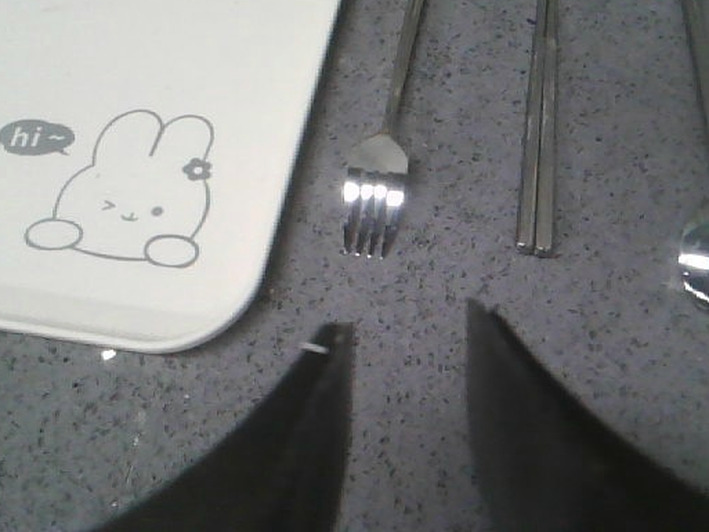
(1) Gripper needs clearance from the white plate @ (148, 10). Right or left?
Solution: right
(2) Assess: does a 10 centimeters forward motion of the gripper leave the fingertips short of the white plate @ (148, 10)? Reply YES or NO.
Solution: YES
